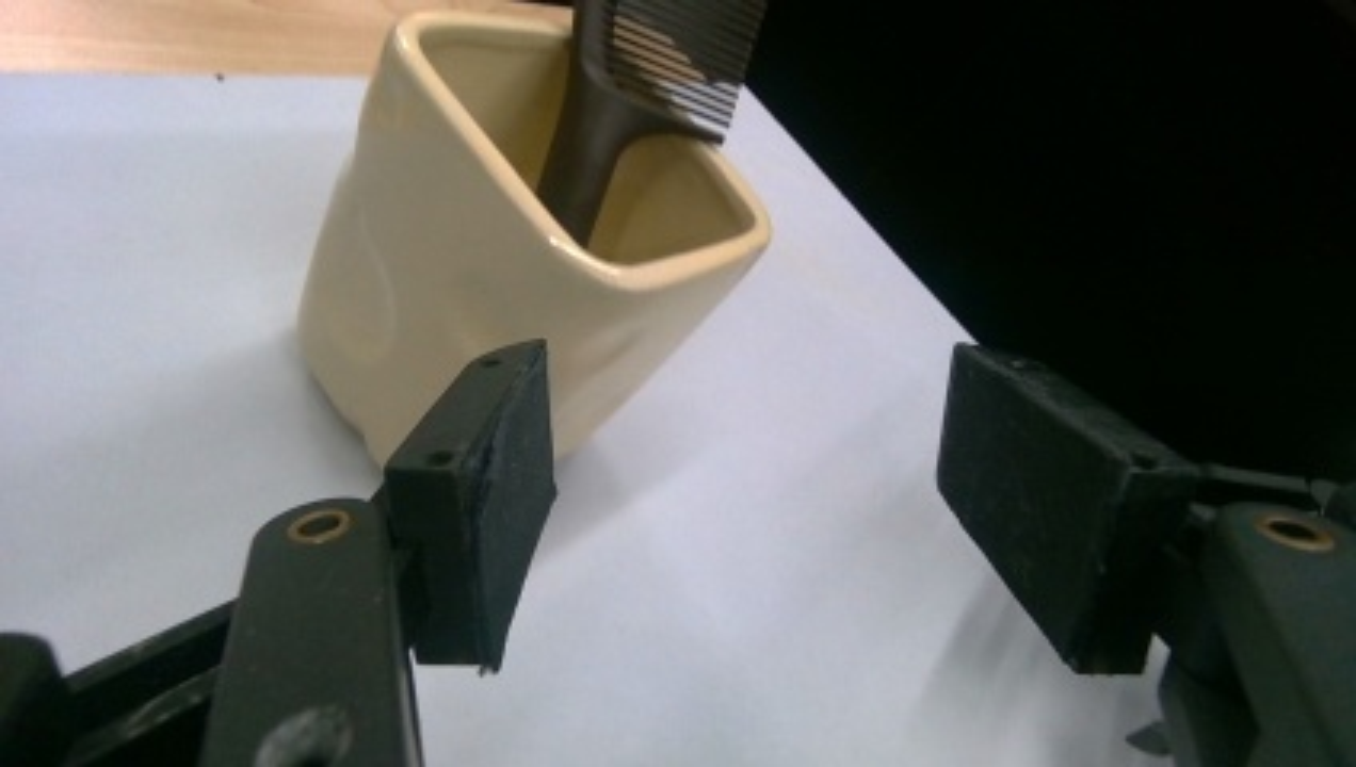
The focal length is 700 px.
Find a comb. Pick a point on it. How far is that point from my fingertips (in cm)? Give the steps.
Where the fingertips would meet: pixel (740, 396), depth ≈ 11.2 cm
Comb: pixel (660, 52), depth ≈ 18.8 cm
Ahead = object depth - fingertip depth = 18.8 - 11.2 = 7.6 cm
Right of the fingertips ≈ -1.5 cm
Down from the fingertips ≈ -9.2 cm
Straight-line distance = √(ahead² + right² + down²) = √(7.6² + (-1.5)² + (-9.2)²) = 12.0 cm
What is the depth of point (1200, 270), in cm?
95.9
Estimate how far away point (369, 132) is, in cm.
15.3
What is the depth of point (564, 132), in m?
0.191
